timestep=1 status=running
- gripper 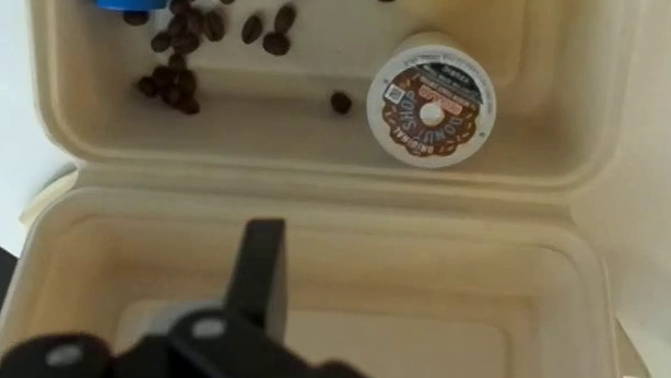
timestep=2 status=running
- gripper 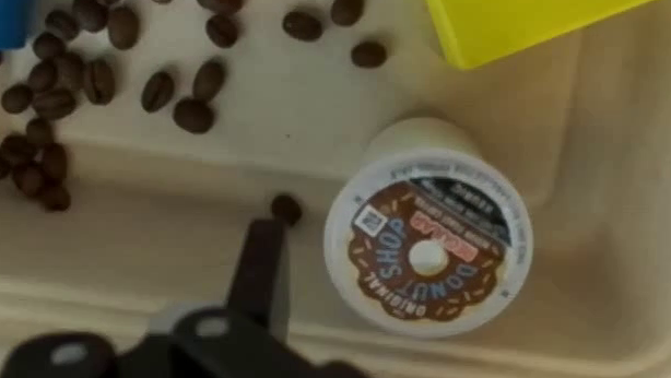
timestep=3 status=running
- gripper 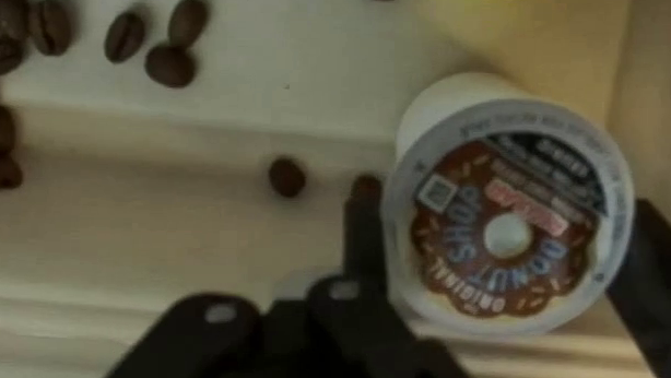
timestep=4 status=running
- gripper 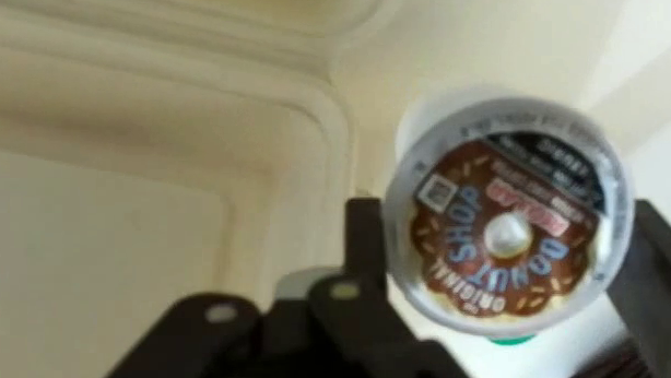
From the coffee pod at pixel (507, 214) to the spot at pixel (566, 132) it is 2 cm.
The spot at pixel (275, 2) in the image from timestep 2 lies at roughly 23 cm from the camera.
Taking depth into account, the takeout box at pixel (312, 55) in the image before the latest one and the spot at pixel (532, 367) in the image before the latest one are 9 cm apart.
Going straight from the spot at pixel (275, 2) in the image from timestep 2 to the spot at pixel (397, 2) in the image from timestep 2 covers 3 cm.
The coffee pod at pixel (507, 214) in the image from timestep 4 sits 16 cm from the camera.
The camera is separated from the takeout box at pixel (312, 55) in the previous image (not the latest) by 19 cm.
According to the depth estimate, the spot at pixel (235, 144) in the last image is 27 cm from the camera.
